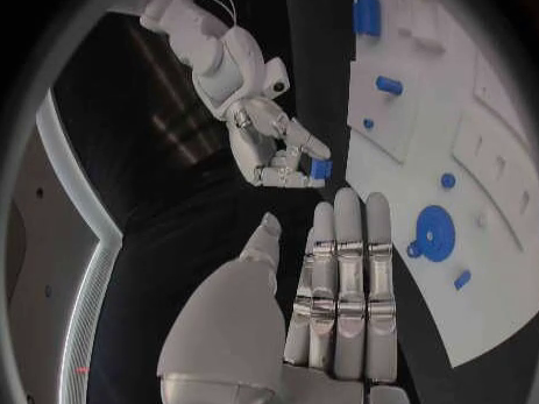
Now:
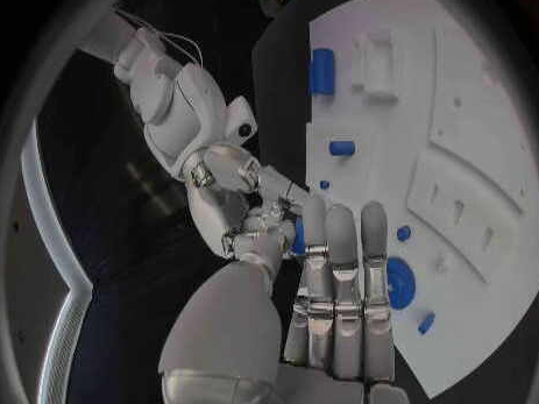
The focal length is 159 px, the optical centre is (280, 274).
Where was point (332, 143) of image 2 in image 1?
[380, 78]
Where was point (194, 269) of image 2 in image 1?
[226, 211]
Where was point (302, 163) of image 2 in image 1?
[343, 102]
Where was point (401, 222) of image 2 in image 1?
[445, 169]
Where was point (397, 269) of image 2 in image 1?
[439, 218]
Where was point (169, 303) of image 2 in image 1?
[200, 244]
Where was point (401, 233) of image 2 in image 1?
[445, 180]
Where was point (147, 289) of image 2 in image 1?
[178, 232]
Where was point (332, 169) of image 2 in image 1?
[377, 108]
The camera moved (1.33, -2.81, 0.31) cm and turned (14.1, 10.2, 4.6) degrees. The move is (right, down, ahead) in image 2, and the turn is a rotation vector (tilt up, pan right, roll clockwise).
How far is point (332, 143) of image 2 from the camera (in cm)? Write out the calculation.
In image 1: (380, 78)
Lens distortion: too large to triangulate
Depth by eye ≈ 17.4 cm
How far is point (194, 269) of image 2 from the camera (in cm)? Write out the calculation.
In image 1: (226, 211)
Lens distortion: too large to triangulate
Depth by eye ≈ 100.2 cm
